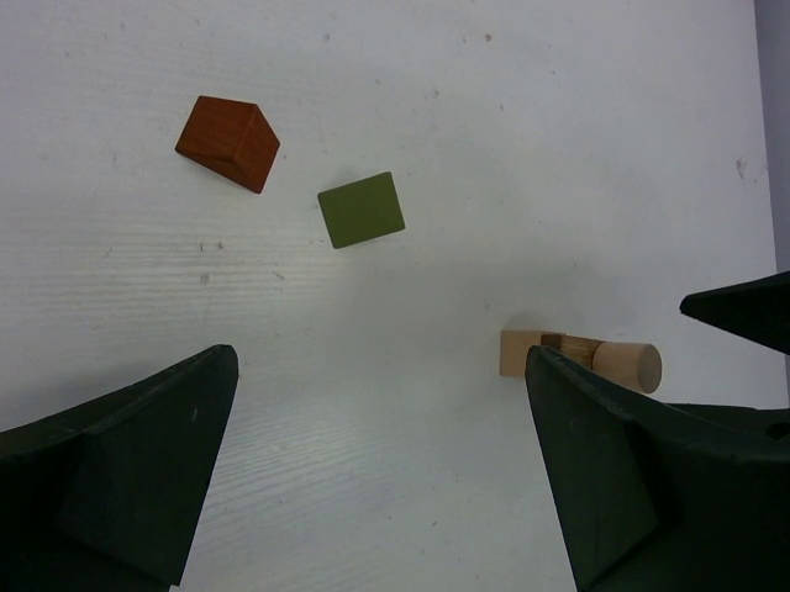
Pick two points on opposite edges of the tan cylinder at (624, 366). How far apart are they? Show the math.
Actual size: about 4.3 cm
Edge pixels: (593, 363), (661, 370)
Apparent size = sqrt((661 - 593)^2 + (370 - 363)^2) = 68 px
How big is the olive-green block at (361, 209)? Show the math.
Actual size: about 3.8 cm
Edge pixels: (325, 221), (398, 199)
Apparent size = sqrt((398 - 325)^2 + (221 - 199)^2) = 76 px
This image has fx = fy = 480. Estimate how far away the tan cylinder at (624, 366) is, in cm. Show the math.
Depth = focal length * actual size / apparent size = 480 * 4.3 / 68 = 30.4 cm
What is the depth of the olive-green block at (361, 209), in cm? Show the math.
Depth = focal length * actual size / apparent size = 480 * 3.8 / 76 = 24.0 cm
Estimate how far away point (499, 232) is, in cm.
31.8
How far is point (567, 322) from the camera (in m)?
0.36
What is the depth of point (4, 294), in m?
0.17
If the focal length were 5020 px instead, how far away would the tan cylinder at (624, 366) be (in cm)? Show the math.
Depth = focal length * actual size / apparent size = 5020 * 4.3 / 68 = 317.4 cm
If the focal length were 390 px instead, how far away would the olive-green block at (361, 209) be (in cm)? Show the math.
Depth = focal length * actual size / apparent size = 390 * 3.8 / 76 = 19.5 cm
